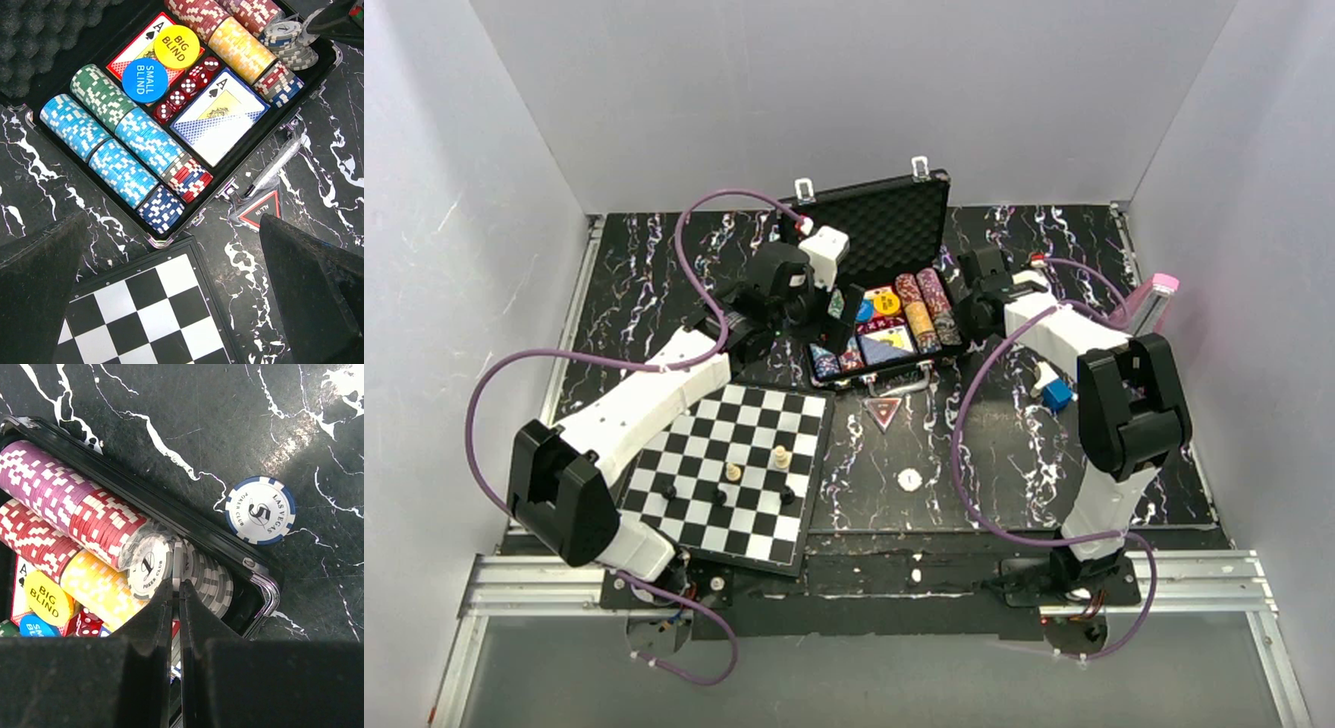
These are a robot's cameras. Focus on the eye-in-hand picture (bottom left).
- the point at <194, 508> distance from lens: 19.2 cm
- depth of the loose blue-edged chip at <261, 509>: 17.1 cm
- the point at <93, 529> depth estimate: 17.1 cm
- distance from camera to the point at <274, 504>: 16.7 cm
